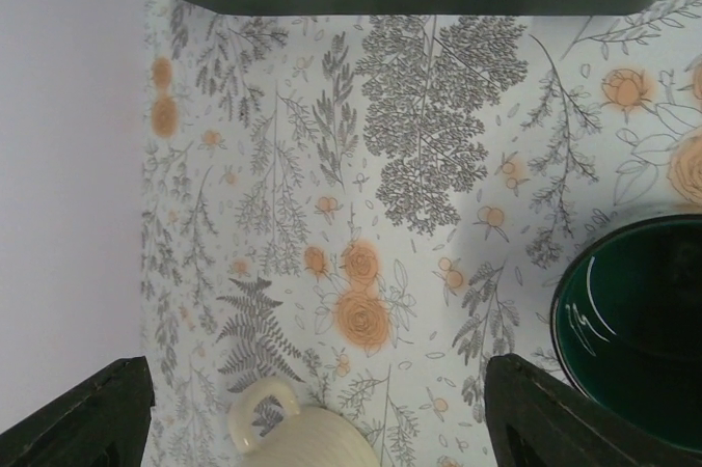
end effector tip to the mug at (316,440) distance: 10.2 in
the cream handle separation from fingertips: 10.6 in
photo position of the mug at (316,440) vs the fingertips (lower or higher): lower
